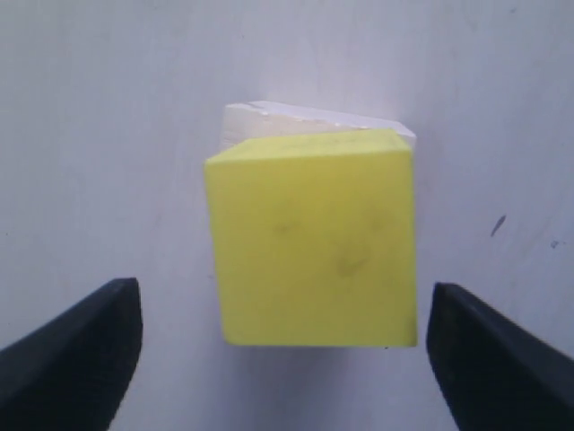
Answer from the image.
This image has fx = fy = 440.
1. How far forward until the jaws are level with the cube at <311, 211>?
Close to 0.5 in.
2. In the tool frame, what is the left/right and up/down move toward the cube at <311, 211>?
Go 0.2 in right and 1.0 in up.
